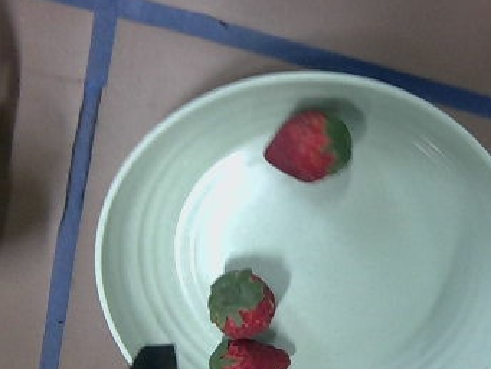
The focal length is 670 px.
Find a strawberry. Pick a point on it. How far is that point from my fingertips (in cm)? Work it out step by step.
Where the fingertips would meet: at (380, 364), depth ≈ 15.9 cm
Strawberry: at (311, 146), depth ≈ 27.9 cm
Ahead = object depth − fingertip depth = 27.9 − 15.9 = 12.0 cm
Right of the fingertips ≈ -2.0 cm
Down from the fingertips ≈ -6.1 cm
Straight-line distance = √(ahead² + right² + down²) = √(12.0² + (-2.0)² + (-6.1)²) = 13.6 cm
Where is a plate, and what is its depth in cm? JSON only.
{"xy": [395, 260], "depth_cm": 32.0}
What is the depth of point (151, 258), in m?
0.318
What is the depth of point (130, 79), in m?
0.300
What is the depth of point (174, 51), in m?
0.295
